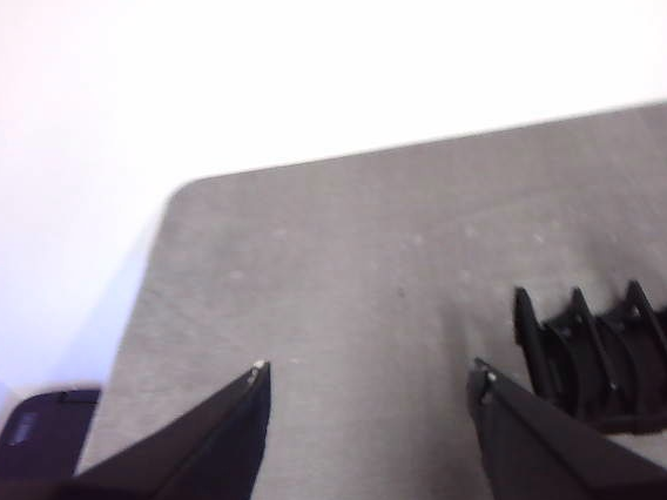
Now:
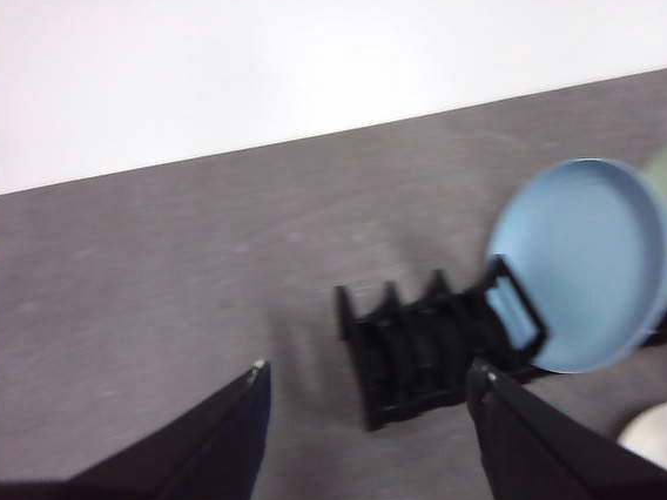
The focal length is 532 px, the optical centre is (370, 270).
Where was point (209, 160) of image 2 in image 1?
[394, 151]
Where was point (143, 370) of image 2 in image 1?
[326, 345]
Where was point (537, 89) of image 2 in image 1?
out of view
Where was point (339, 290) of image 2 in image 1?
[516, 291]
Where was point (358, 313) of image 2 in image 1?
[537, 318]
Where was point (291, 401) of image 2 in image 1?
[461, 397]
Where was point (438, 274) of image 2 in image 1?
[631, 286]
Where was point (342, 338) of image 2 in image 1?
[517, 342]
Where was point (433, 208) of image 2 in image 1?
[628, 212]
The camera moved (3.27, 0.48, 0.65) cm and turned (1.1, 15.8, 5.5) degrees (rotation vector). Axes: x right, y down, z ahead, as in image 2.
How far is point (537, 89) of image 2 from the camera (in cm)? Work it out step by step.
In image 1: out of view, so can't triangulate
Depth ≈ 89.6 cm
